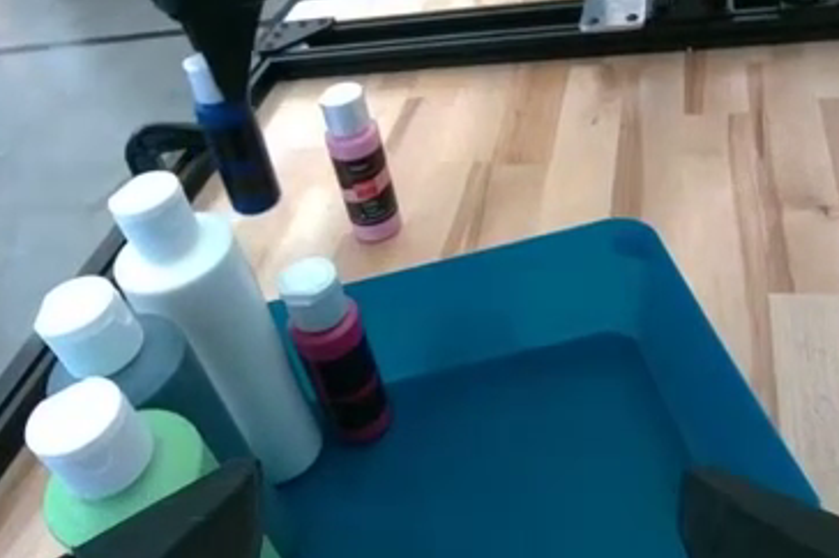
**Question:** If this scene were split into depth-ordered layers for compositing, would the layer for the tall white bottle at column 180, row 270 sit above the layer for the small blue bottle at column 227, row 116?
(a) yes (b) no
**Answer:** a

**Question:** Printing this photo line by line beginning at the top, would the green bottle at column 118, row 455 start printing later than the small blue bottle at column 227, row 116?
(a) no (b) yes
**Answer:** b

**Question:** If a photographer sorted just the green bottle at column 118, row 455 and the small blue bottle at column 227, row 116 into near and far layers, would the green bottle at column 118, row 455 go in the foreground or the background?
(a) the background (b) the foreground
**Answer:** b

